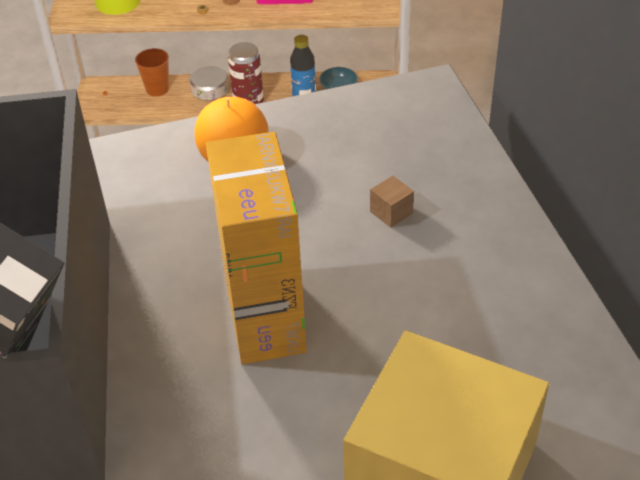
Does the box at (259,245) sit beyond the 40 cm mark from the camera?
yes
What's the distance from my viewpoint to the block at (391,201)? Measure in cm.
The block at (391,201) sits about 100.3 cm away.
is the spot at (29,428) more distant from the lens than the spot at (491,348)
no
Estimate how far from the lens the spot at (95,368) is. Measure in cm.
Roughly 84.9 cm.
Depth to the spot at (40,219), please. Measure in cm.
It's roughly 101.0 cm from the lens.
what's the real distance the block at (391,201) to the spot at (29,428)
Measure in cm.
Straight line: 41.2 cm.
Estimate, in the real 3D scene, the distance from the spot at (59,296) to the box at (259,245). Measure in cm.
The distance is about 15.8 cm.
